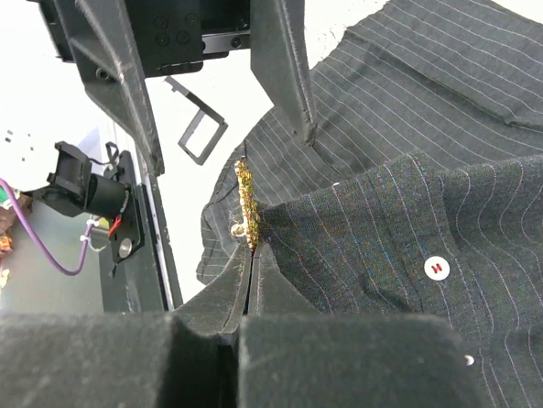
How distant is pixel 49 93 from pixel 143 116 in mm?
734

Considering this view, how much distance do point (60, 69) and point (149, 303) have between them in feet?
1.640

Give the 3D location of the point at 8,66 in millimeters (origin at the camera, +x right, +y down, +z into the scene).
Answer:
(-479, -250, 646)

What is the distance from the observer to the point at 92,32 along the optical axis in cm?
15.2

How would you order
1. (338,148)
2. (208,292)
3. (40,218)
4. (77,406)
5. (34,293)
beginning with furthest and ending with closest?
1. (40,218)
2. (34,293)
3. (338,148)
4. (208,292)
5. (77,406)

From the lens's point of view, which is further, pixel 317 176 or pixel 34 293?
pixel 34 293

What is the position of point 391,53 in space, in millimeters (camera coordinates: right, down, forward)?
(121, -152, 362)

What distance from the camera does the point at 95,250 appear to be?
0.604 m

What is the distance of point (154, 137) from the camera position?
12.5 centimetres

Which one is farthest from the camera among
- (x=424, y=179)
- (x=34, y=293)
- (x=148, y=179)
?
(x=34, y=293)

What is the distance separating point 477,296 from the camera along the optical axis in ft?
0.639

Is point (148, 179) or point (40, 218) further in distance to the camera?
point (40, 218)

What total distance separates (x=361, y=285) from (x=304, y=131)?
0.100m

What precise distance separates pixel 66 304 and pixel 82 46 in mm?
593

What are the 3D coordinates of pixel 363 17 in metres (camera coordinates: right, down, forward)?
(0.105, -0.213, 0.410)

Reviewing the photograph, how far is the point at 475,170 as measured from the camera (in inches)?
7.58

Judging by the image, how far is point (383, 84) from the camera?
0.362 metres

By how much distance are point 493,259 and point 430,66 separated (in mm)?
211

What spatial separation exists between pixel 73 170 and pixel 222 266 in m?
0.253

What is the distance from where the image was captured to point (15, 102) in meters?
0.701

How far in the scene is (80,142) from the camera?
0.773 m

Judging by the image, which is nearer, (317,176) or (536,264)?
(536,264)

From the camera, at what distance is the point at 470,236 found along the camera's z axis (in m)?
0.210
